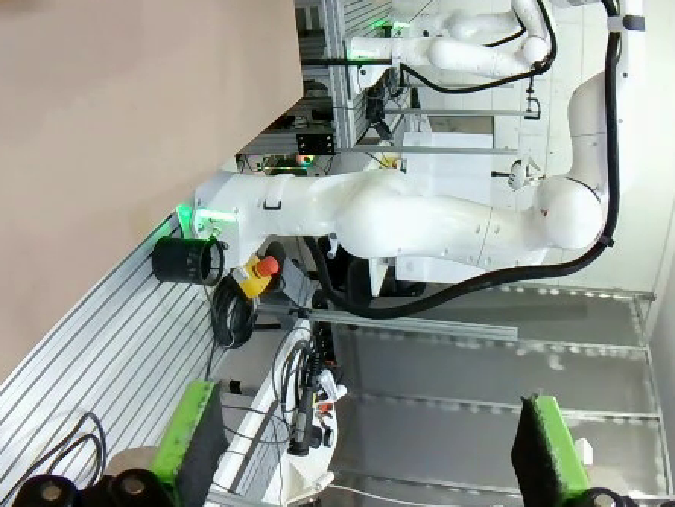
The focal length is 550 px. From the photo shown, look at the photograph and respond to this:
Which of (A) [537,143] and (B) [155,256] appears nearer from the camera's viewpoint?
(B) [155,256]

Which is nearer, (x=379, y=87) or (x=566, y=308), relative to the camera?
(x=379, y=87)

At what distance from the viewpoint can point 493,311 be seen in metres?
3.760

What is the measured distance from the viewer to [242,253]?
104.3 cm

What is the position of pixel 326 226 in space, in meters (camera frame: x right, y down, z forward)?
(-0.020, -0.049, 0.977)

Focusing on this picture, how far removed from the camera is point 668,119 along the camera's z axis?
2.941 meters

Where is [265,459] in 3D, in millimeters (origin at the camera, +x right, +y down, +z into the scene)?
(-155, 440, 1121)

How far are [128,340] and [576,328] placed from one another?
3.402 m

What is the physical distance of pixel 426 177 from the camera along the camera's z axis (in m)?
2.122

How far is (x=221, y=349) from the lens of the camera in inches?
45.22

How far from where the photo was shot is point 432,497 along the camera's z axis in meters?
2.788

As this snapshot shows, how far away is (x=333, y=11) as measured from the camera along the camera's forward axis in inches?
68.47

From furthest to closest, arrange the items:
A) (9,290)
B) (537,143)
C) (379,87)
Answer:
(537,143) → (379,87) → (9,290)

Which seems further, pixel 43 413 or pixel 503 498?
pixel 503 498

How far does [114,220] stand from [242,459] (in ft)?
2.031

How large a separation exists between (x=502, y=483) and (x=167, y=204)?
2724 mm

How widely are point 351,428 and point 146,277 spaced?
250.2 cm

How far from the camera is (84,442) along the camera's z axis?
29.19 inches

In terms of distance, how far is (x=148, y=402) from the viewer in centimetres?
90.2

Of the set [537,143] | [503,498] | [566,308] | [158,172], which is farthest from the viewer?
[566,308]

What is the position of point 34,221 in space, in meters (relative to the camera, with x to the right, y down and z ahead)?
(-0.293, -0.032, 0.478)

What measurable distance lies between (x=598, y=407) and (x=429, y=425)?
1.084 metres

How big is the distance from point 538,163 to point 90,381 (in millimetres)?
3077
